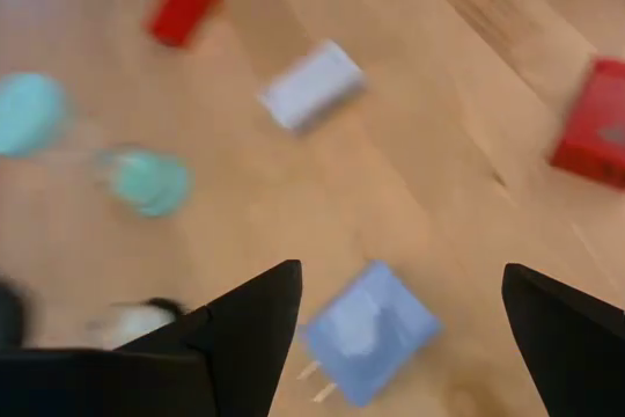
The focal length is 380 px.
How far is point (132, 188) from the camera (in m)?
0.23
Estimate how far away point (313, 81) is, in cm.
24.2
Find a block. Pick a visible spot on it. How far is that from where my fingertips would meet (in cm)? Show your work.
Where the fingertips would meet: at (400, 277), depth ≈ 11.0 cm
Block: at (368, 330), depth ≈ 17.8 cm
Forward = object depth - fingertip depth = 17.8 - 11.0 = 6.8 cm
Right of the fingertips ≈ -0.9 cm
Down from the fingertips ≈ 3.7 cm
Total distance = sqrt(forward^2 + right^2 + down^2) = sqrt(6.8^2 + (-0.9)^2 + 3.7^2) = 7.8 cm
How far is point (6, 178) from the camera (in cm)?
29.8
